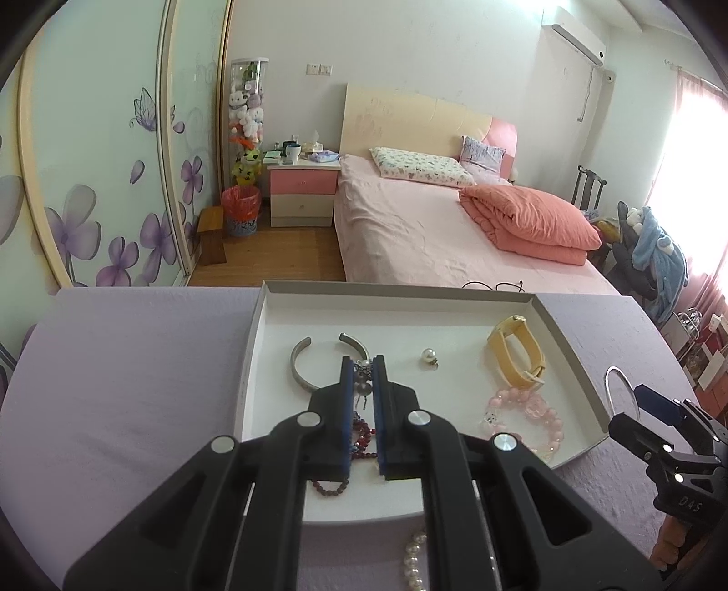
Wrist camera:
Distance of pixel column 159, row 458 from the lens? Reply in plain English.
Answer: Depth: 142mm.
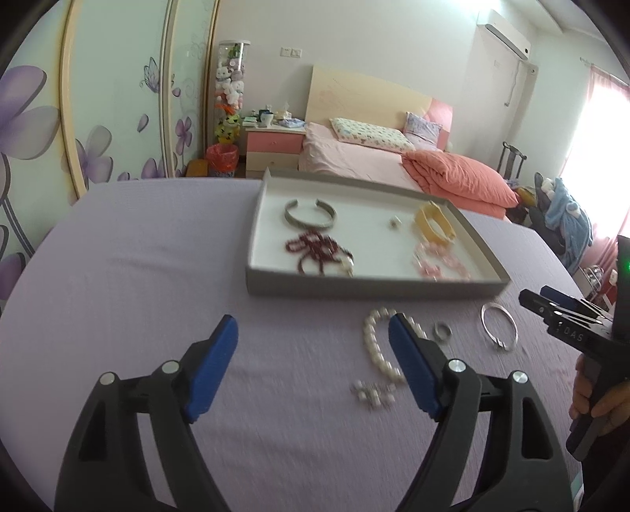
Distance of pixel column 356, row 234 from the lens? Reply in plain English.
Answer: Depth: 306mm.
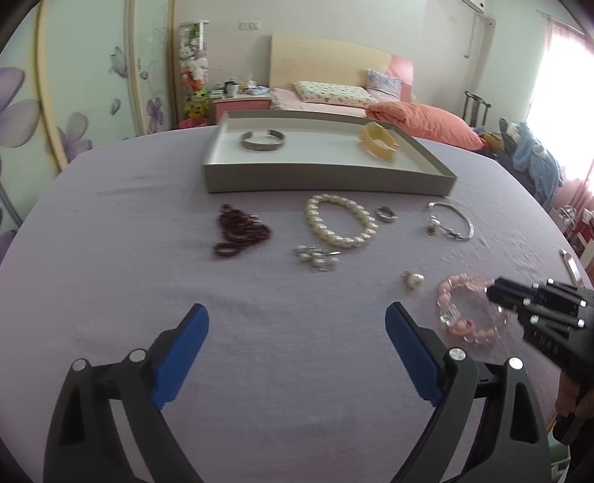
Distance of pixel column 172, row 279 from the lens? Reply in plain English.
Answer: Depth: 164mm.
